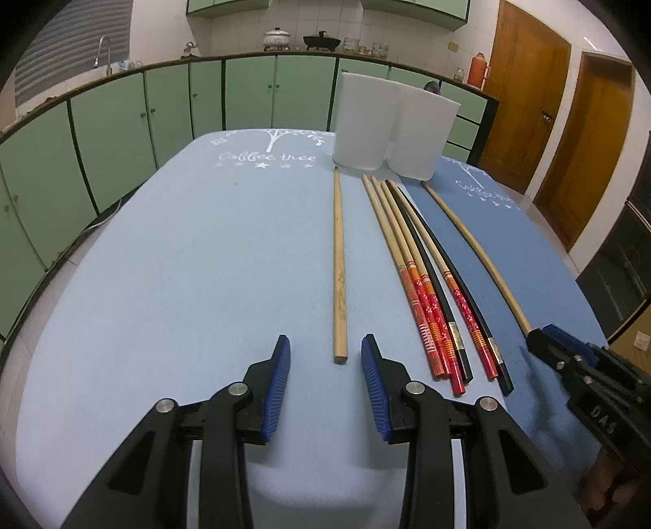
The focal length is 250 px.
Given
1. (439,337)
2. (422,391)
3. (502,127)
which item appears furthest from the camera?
(502,127)

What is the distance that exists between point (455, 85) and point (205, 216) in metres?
1.89

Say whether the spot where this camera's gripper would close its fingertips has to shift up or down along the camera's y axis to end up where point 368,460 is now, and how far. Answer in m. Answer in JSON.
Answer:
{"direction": "down", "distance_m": 0.050}

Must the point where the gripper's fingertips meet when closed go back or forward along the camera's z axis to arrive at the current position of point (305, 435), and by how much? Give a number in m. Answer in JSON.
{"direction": "back", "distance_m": 0.033}

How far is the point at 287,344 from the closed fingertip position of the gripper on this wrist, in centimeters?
2.1

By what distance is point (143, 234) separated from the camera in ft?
0.57

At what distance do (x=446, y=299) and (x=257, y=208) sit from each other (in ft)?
0.56

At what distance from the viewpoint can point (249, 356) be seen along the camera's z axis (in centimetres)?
12.1

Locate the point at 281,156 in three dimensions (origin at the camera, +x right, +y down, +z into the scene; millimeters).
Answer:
(-58, -158, 299)

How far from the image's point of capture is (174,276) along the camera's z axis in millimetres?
150

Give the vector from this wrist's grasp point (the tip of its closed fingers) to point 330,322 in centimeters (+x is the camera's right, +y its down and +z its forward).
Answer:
(0.3, -0.8, 1.2)

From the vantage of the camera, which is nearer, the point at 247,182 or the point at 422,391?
the point at 422,391

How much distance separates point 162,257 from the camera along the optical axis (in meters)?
0.16

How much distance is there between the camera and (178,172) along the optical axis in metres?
0.26

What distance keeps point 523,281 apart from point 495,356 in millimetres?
119

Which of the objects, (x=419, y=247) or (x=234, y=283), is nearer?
(x=234, y=283)

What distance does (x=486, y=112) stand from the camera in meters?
1.23

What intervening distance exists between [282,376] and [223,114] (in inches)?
91.41

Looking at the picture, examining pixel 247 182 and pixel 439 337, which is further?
pixel 247 182

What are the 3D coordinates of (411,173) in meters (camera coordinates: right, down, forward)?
(0.116, -0.138, 0.301)

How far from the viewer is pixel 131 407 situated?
87mm

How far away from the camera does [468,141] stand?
1.44 metres

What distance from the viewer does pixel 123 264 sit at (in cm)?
15.0

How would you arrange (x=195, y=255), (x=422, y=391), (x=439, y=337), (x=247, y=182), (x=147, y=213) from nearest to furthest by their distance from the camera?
(x=422, y=391), (x=439, y=337), (x=195, y=255), (x=147, y=213), (x=247, y=182)

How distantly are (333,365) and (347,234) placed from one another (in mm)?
110

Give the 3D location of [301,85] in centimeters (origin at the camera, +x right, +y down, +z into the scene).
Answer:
(-17.8, -142.1, 144.5)

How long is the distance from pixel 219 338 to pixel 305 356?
49mm
